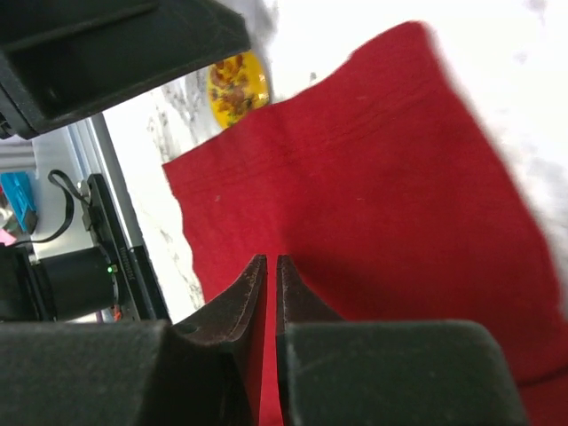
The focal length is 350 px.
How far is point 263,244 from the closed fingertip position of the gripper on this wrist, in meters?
0.027

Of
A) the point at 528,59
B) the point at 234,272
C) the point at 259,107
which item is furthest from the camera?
the point at 234,272

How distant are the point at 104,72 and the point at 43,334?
0.109 m

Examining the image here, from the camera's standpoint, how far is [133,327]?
3.4 centimetres

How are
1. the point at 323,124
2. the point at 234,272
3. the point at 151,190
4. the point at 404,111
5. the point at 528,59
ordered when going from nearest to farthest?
the point at 528,59
the point at 404,111
the point at 323,124
the point at 234,272
the point at 151,190

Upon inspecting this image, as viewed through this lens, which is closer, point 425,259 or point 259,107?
point 425,259

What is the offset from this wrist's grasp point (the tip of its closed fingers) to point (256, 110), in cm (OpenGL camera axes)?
(-0.7, 6.7, -0.8)

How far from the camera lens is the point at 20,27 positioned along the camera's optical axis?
10.3 cm

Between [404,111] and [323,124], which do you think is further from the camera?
[323,124]

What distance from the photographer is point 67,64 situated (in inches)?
4.40

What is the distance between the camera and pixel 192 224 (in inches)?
8.88

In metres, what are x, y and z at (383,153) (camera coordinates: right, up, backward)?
(0.033, 0.021, -0.117)

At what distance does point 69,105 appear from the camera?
113mm

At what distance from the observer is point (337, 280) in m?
0.144

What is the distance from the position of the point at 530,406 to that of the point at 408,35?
113 mm

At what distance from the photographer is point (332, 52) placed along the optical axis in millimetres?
130

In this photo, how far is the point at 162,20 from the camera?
0.120 metres

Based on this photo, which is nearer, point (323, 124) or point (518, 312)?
point (518, 312)

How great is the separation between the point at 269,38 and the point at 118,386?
5.99 inches

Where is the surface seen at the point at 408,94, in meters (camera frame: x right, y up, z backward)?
(0.038, 0.038, -0.109)

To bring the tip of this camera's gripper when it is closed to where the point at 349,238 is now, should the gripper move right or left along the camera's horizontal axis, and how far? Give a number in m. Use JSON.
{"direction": "right", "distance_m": 0.030}

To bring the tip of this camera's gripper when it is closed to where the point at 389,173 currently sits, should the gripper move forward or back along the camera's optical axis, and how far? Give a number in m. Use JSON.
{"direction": "back", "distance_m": 0.032}

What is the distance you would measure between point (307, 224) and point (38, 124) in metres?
0.101

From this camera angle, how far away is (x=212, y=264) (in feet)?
0.707

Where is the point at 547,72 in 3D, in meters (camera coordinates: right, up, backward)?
(0.065, 0.036, -0.086)

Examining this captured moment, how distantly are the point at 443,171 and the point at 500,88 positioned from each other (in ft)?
0.087

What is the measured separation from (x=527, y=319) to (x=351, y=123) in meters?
0.080
